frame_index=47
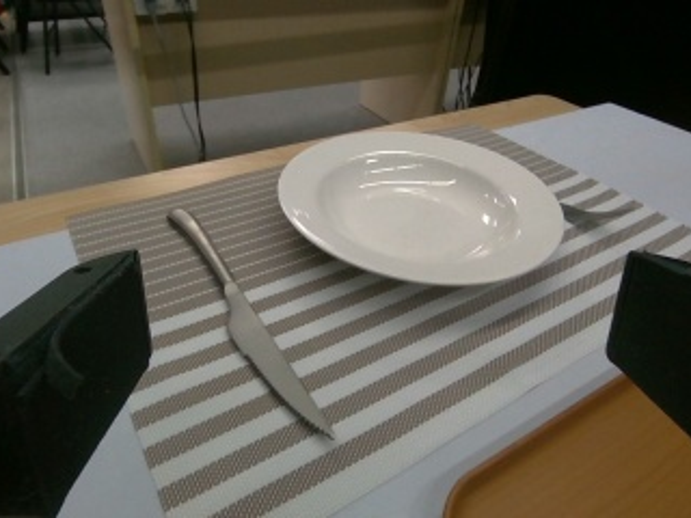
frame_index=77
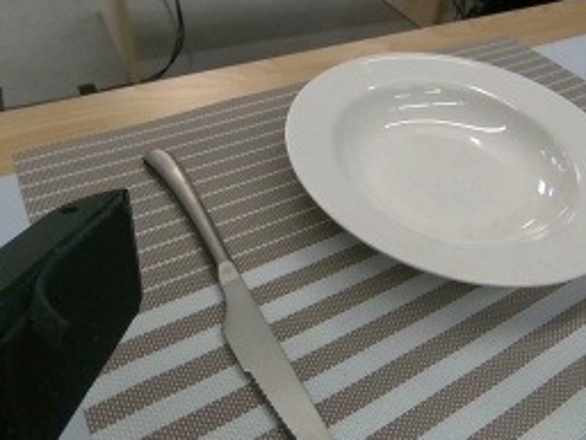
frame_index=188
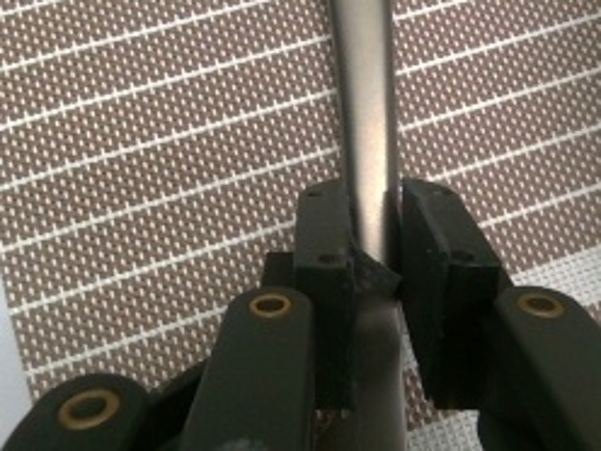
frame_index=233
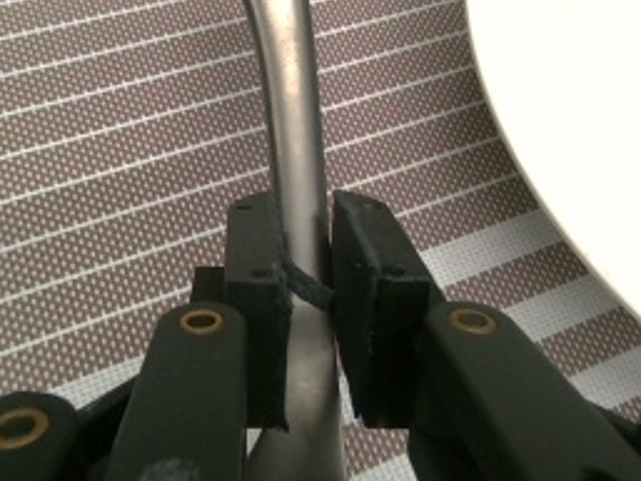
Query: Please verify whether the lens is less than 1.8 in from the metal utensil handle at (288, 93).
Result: no
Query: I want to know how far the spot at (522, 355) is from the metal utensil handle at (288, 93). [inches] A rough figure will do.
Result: approximately 3 in
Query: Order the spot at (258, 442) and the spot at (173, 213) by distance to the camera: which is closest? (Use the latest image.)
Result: the spot at (258, 442)
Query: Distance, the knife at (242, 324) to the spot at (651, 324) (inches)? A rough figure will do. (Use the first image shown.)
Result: approximately 9 in
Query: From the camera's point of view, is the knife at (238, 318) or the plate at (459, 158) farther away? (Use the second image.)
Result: the plate
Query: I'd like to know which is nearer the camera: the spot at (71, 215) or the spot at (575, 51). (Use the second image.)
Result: the spot at (71, 215)
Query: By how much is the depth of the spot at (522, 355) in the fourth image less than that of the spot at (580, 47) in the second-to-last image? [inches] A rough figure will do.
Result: 2 in
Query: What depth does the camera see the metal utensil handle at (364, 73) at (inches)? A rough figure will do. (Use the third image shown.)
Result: approximately 4 in
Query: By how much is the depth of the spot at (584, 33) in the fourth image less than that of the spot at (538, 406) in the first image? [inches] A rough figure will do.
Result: 3 in
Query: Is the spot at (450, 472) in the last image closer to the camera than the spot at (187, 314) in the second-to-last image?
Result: yes
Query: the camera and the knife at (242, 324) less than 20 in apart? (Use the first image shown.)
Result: yes
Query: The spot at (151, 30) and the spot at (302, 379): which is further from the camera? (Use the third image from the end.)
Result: the spot at (151, 30)
